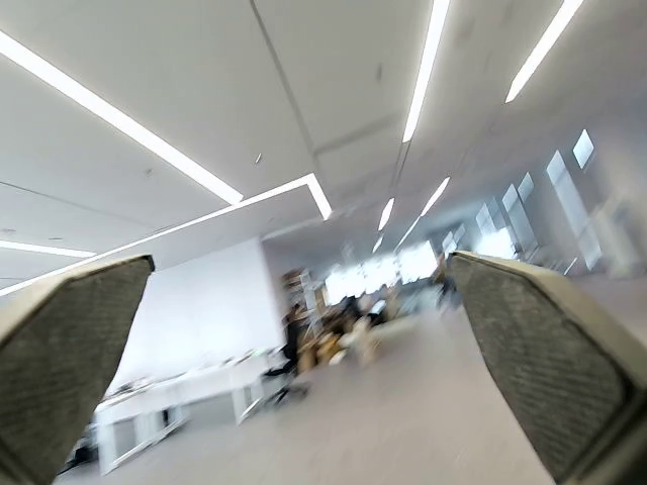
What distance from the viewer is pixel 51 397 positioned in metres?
0.06

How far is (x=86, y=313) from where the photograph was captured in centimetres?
6.9

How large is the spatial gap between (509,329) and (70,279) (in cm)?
9.4

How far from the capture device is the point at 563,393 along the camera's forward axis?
0.05m

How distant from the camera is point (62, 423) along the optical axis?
64 mm

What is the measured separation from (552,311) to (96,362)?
0.312 ft

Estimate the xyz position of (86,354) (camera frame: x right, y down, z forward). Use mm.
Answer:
(-53, 22, 69)

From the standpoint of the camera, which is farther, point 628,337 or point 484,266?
point 484,266

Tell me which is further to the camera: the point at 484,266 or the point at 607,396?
the point at 484,266

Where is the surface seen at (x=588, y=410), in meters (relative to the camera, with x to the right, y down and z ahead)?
(0.041, 0.024, 0.047)

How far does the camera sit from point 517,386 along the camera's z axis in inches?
2.44

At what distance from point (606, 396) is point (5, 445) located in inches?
3.96

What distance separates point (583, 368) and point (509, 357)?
0.02m

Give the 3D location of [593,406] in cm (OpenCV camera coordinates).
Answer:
(4.1, 2.3, 4.6)

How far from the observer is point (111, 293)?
0.08m

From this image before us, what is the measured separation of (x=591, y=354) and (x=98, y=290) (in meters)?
0.10

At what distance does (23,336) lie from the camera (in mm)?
56

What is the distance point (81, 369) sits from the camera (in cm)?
6.7

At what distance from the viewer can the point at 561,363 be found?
51 millimetres

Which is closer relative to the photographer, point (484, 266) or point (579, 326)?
point (579, 326)
